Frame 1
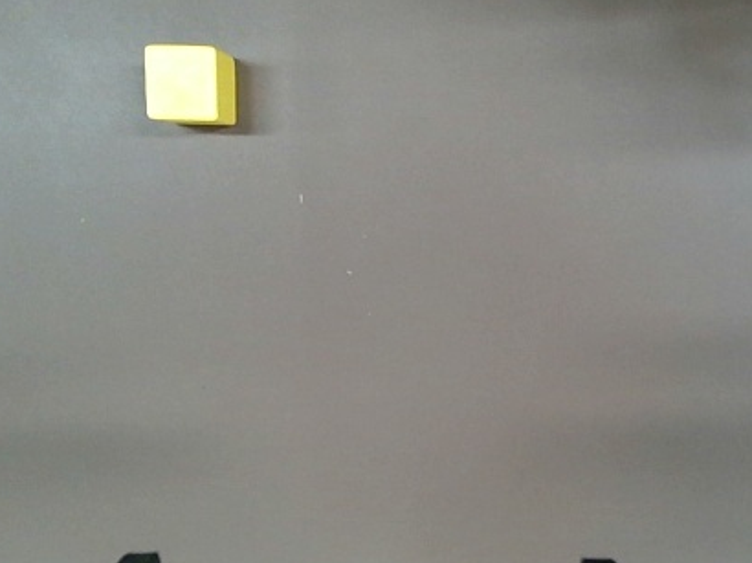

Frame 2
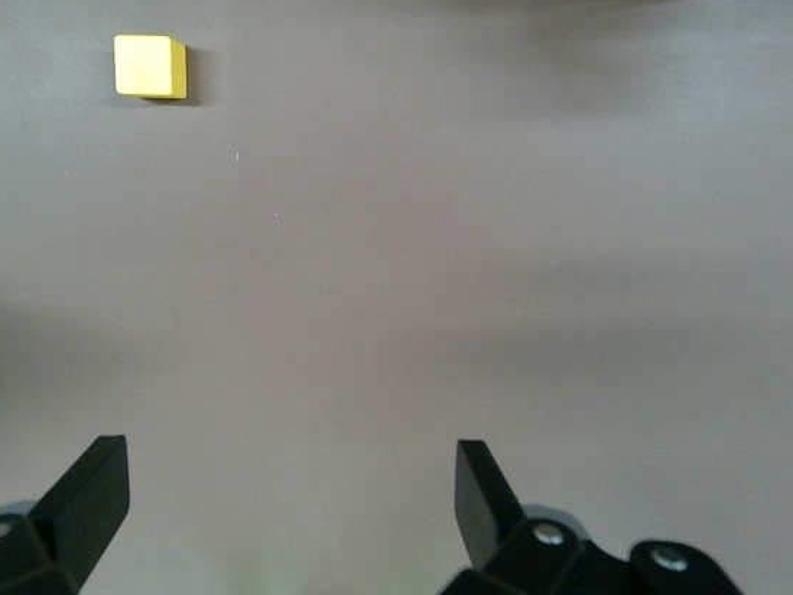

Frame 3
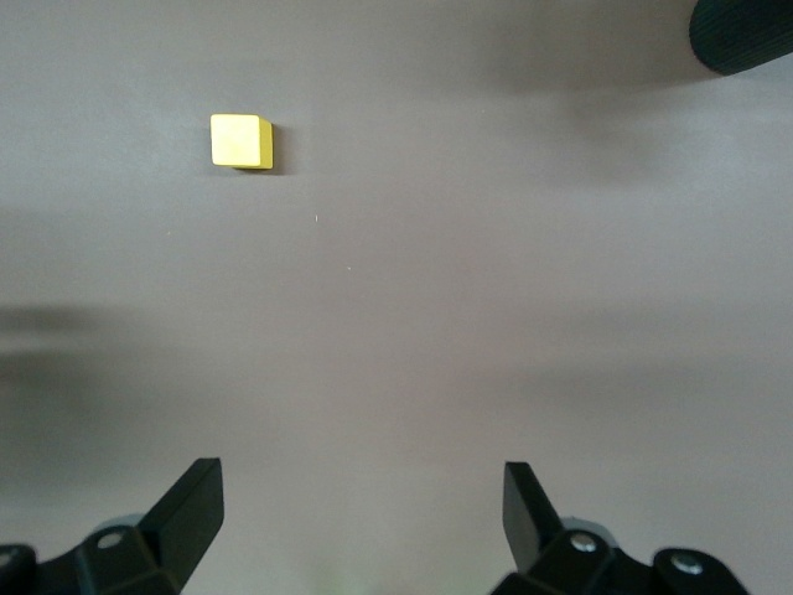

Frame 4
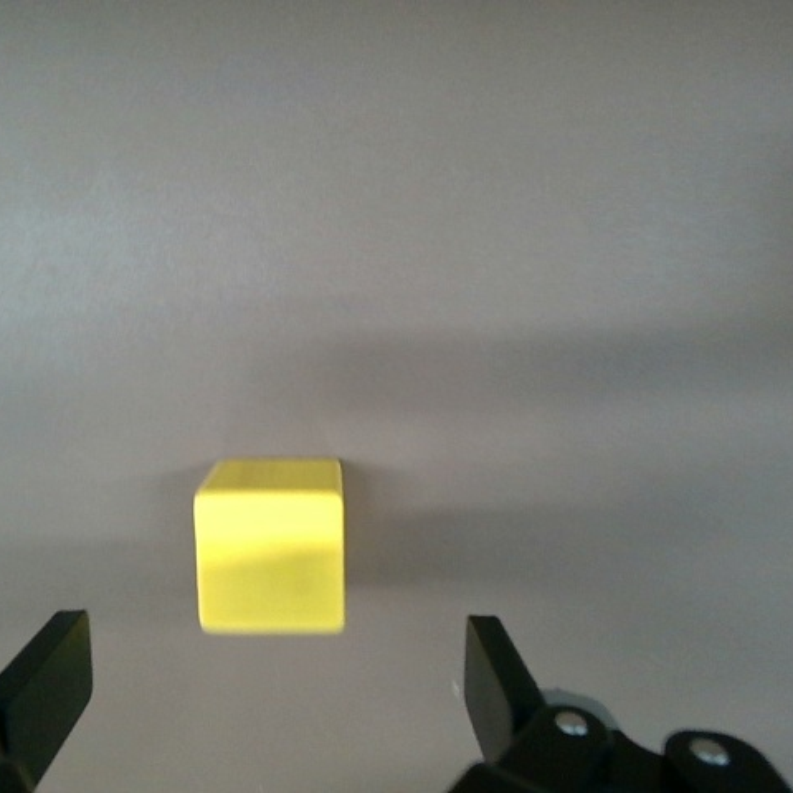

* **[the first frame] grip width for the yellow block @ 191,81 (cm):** 6.4
